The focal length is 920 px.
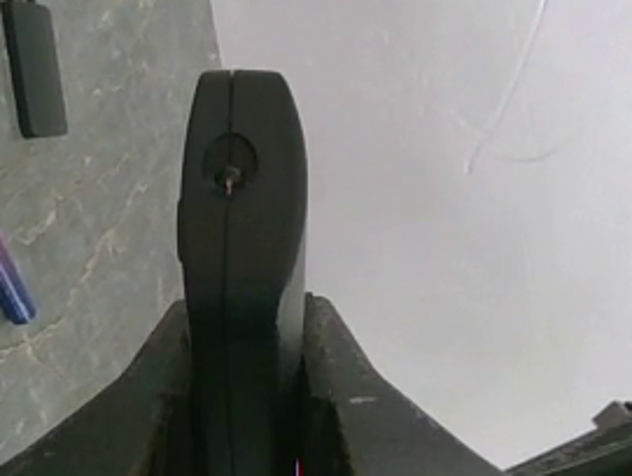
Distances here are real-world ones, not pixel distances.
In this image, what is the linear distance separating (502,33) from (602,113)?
104mm

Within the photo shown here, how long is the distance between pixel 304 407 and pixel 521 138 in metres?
0.681

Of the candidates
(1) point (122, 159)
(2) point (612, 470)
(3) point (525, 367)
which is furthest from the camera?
(3) point (525, 367)

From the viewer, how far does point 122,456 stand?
86 millimetres

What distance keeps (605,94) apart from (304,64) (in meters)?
0.245

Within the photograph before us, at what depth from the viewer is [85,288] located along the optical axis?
411 millimetres

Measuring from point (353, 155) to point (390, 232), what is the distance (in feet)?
0.243

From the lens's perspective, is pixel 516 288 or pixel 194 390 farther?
pixel 516 288

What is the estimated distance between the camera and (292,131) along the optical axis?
100 mm

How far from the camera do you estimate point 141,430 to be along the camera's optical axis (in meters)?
0.092

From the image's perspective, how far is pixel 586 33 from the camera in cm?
73.8

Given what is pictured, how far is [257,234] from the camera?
9.4 cm

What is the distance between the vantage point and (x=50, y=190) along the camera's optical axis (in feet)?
1.272

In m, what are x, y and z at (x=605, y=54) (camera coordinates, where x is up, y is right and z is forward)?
(0.147, 0.231, 0.740)

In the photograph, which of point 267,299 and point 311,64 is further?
point 311,64

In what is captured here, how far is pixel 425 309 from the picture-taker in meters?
0.808

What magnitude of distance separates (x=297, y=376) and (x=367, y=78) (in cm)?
66.6

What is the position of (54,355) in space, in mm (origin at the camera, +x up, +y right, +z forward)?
(-48, -108, 374)

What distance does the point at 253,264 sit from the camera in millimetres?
92

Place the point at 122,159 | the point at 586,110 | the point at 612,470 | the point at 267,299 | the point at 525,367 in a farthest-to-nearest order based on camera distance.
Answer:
1. the point at 525,367
2. the point at 586,110
3. the point at 122,159
4. the point at 612,470
5. the point at 267,299

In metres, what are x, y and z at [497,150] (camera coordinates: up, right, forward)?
(0.073, 0.150, 0.766)

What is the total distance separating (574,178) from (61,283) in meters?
0.502

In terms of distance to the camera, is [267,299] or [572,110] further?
[572,110]
